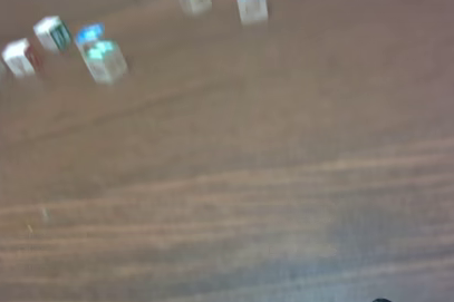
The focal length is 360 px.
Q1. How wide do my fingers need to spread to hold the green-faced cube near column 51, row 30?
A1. ~3.8 centimeters.

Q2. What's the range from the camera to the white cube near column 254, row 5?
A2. ~37.8 centimeters.

